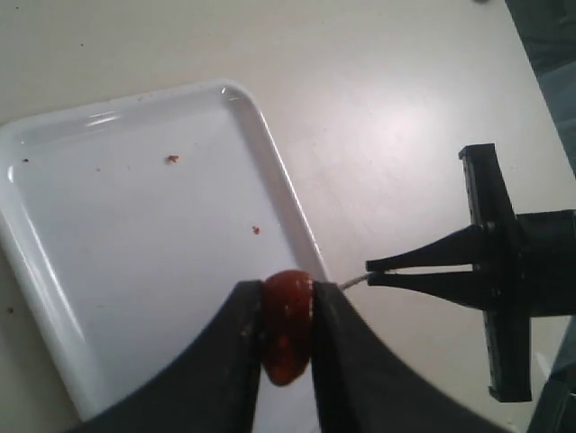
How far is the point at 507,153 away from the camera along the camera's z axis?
2.144 feet

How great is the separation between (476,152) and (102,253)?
0.224 meters

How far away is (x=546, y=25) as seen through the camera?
104.02 inches

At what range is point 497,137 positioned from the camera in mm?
640

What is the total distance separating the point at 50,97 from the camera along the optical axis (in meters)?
0.251

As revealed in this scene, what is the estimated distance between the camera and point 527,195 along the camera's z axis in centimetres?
67.1

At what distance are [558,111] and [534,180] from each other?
134.5 centimetres

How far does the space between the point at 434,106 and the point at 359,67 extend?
0.138m

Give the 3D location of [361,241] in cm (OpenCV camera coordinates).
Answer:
(6.8, 2.3, 40.7)

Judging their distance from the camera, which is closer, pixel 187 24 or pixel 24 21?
pixel 24 21

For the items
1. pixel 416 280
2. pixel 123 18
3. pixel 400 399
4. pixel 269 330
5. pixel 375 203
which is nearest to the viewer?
pixel 400 399

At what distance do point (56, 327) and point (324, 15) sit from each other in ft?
1.167

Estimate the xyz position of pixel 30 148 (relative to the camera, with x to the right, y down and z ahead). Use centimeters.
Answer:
(-13.9, -3.7, 23.9)

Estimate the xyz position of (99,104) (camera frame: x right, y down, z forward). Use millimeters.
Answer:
(-112, -67, 263)

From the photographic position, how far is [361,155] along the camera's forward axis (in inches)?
16.90

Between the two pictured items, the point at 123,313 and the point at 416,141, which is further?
the point at 416,141

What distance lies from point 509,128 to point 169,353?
0.614 metres

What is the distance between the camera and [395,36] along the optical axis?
50.8cm

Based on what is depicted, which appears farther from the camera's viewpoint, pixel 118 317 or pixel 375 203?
pixel 375 203

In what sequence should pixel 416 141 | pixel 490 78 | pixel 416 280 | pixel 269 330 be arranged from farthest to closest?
pixel 490 78
pixel 416 141
pixel 416 280
pixel 269 330

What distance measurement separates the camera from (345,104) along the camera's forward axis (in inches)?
16.80

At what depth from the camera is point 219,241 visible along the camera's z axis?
1.004 feet

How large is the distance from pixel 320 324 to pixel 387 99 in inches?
16.35
